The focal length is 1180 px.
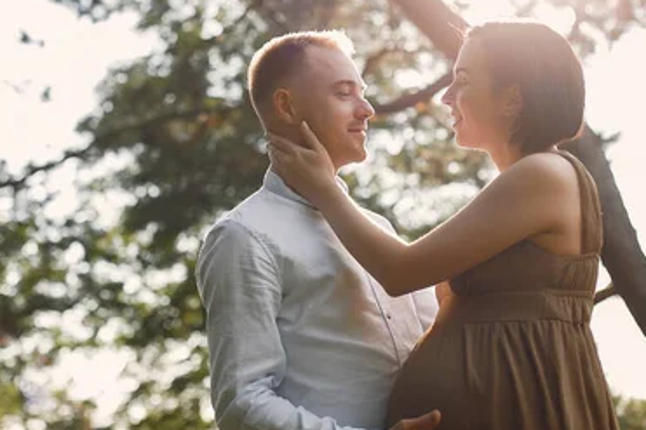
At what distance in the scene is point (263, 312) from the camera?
2.59m

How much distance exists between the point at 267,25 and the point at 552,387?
25.6 ft

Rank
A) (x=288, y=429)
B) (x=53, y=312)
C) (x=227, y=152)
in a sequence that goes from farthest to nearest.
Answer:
1. (x=53, y=312)
2. (x=227, y=152)
3. (x=288, y=429)

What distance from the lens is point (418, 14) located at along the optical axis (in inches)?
211

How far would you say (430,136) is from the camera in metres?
13.9

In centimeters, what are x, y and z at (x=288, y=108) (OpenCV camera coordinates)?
(-9, -26, 292)

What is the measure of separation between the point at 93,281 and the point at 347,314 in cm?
1692

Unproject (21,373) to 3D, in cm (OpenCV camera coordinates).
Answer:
(-524, 276, 2034)

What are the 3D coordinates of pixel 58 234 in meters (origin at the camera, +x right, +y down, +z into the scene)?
(-3.40, 0.25, 15.04)

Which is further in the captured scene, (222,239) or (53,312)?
(53,312)

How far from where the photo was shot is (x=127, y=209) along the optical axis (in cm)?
1607

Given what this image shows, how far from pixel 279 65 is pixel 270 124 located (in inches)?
5.9

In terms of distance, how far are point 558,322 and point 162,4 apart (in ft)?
32.2

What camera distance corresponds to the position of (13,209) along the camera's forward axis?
12.4 metres

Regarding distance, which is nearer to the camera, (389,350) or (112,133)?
(389,350)

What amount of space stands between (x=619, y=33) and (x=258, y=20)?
3.79 m

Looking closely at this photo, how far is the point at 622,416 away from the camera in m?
15.2

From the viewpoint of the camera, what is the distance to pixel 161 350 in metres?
20.5

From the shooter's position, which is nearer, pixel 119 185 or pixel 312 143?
pixel 312 143

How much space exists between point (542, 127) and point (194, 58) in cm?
1061

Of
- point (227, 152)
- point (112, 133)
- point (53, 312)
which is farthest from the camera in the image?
point (53, 312)

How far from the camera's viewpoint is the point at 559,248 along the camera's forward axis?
2616 mm

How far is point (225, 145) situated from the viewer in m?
14.2
